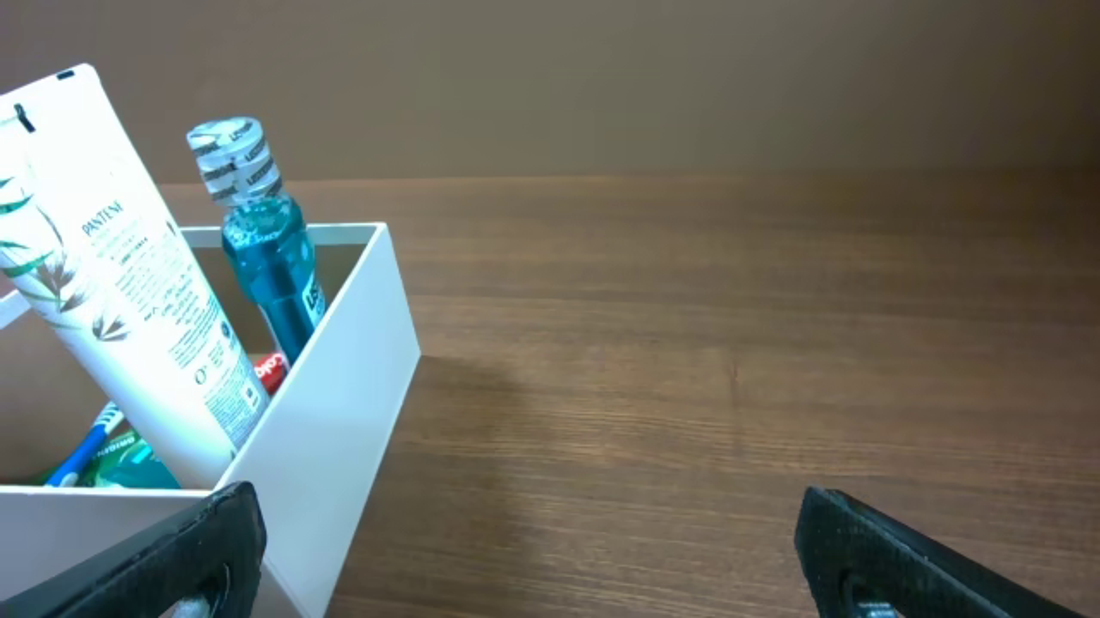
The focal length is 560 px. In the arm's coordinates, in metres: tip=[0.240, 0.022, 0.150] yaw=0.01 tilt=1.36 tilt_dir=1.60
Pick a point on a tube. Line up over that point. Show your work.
Tube: at (129, 284)
Where the gripper would land: below the image
Offset right in the image ≈ -0.145 m
Offset up in the image ≈ 0.100 m
Image right, in the arm's axes = (cos(yaw), sin(yaw)) = (cos(0.01), sin(0.01)) = (1.000, 0.010)
Image up, in the arm's axes = (-sin(yaw), cos(yaw)) = (-0.010, 1.000)
Move = offset right · image right + offset up · image up = -0.145 · (1.000, 0.010) + 0.100 · (-0.010, 1.000) = (-0.146, 0.099) m
Target = tip + move = (0.240, 0.022) + (-0.146, 0.099) = (0.094, 0.121) m
Distance to move = √((-0.146)² + 0.099²) = 0.176 m
Lined up to begin with (within 0.02 m)? 0.176 ≥ 0.02, so no
